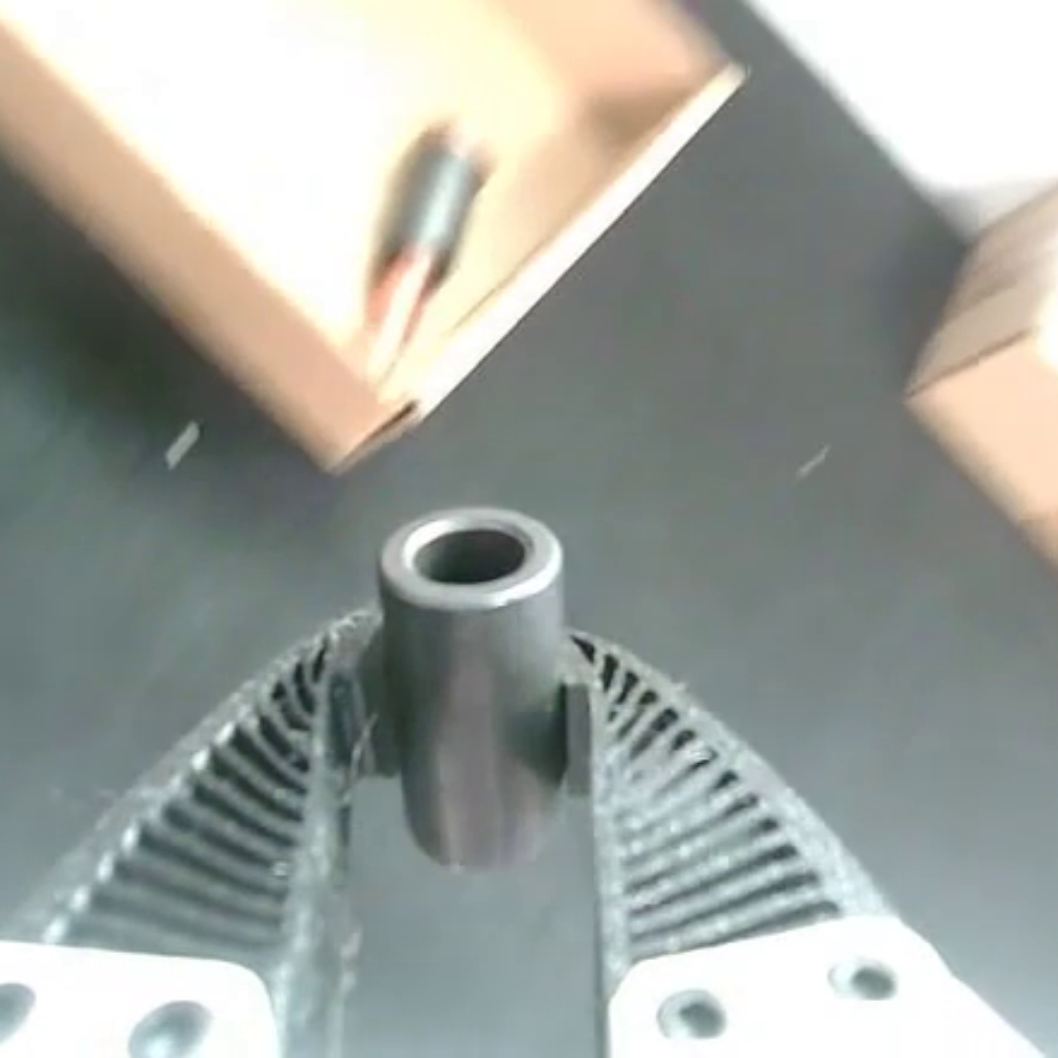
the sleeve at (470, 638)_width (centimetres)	2.2
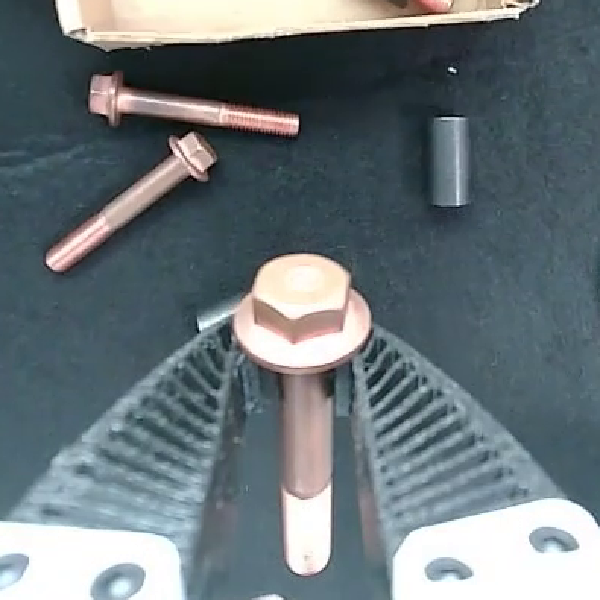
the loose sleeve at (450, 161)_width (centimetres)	1.5
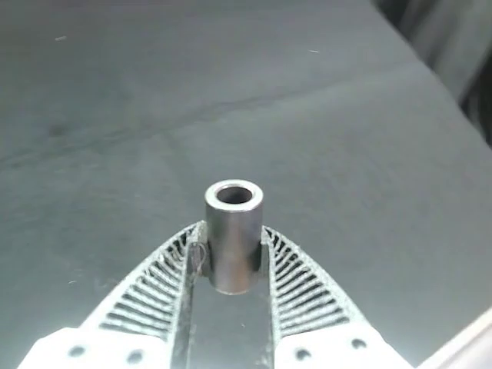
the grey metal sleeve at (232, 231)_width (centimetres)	1.9
